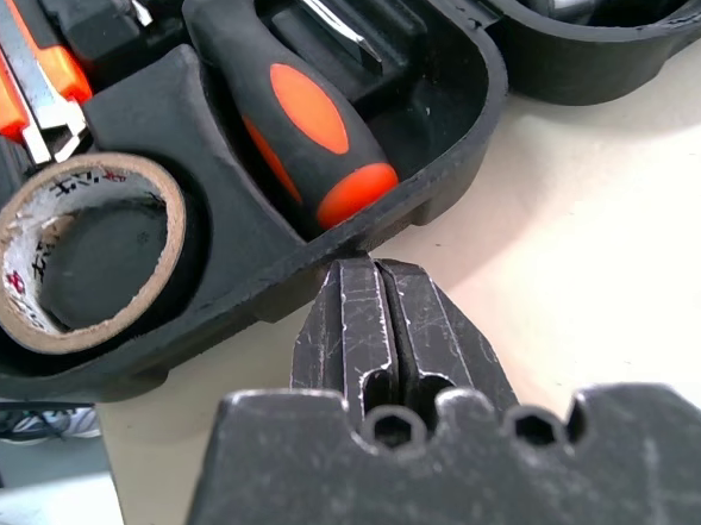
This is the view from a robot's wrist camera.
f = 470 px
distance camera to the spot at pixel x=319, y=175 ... 11 centimetres
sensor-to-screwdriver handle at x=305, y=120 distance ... 11 centimetres
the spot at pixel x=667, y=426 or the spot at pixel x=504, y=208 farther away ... the spot at pixel x=504, y=208
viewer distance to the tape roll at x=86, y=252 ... 12 centimetres
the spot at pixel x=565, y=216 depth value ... 12 centimetres
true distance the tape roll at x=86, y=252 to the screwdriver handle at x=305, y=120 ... 7 centimetres
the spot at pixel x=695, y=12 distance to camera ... 11 centimetres
